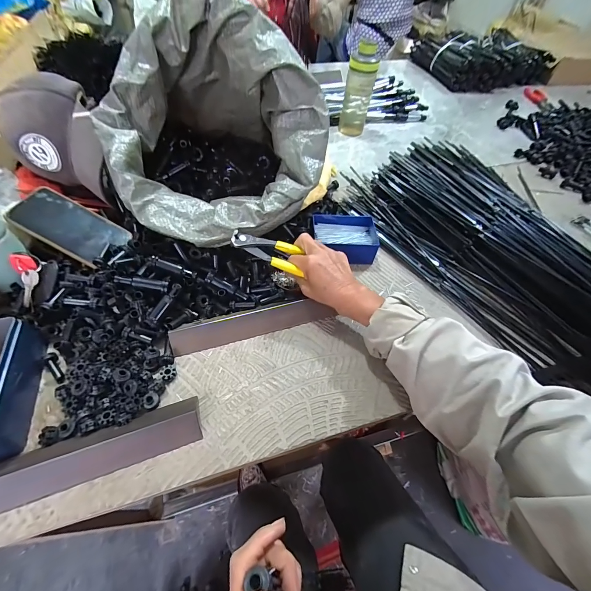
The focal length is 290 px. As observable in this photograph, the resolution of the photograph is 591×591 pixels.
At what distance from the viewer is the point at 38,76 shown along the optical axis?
466 millimetres

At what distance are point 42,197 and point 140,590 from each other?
1.075 meters

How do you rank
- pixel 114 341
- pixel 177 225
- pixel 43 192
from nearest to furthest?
pixel 114 341
pixel 177 225
pixel 43 192

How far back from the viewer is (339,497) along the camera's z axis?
52.9 centimetres

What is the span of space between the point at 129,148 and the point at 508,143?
40.96 inches

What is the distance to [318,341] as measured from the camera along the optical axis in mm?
416

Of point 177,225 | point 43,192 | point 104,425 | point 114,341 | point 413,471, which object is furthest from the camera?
point 413,471

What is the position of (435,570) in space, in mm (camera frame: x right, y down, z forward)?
(199, 390, 413)

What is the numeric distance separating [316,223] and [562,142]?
870 mm

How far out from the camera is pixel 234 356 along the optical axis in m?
0.396

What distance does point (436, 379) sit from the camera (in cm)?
31.3

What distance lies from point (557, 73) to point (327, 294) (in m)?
1.668

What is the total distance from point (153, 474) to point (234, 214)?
0.335 meters

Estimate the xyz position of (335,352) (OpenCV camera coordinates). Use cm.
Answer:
(5.6, 8.0, 40.9)

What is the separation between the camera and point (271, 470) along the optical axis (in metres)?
0.894

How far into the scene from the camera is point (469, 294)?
47.5 cm

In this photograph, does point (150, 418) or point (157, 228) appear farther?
point (157, 228)

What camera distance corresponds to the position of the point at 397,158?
23.19 inches

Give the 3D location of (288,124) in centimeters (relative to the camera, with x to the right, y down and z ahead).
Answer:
(-1.0, -26.4, 44.8)

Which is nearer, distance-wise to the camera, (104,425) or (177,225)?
(104,425)

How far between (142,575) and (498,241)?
4.136ft

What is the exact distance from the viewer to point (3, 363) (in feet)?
1.044

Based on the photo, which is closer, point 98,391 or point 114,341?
point 98,391
